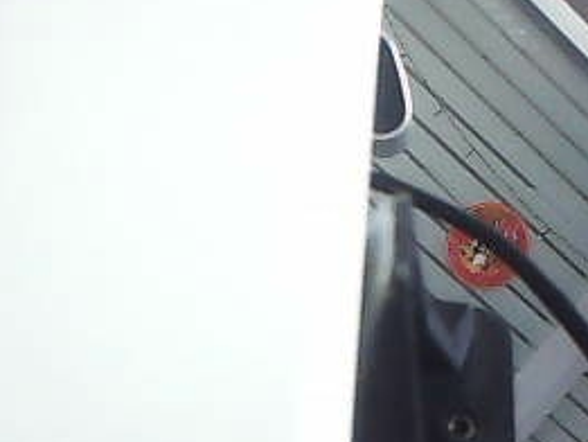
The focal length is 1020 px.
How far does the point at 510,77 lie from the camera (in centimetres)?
193.0

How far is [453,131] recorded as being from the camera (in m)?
1.92

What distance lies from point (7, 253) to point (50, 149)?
0.01 metres

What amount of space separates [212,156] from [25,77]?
19mm

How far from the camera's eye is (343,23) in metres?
0.10

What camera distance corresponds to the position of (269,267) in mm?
95

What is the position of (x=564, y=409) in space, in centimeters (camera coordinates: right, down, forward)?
(50.9, 35.5, 191.3)

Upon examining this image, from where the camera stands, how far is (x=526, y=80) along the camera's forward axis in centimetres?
193.5

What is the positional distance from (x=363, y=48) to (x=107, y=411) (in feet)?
0.14

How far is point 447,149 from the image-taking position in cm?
191.9

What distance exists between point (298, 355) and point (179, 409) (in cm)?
1.2

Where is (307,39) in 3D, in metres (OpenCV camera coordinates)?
(0.001, -0.017, 0.099)

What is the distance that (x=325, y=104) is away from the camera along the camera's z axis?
9.8 cm

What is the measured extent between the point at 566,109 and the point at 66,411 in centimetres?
195.1

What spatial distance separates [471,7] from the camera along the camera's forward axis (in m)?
1.91

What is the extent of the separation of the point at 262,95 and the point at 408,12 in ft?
6.06

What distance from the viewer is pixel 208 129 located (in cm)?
9.7

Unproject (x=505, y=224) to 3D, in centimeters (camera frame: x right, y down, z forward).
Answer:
(40.2, 0.7, 194.6)
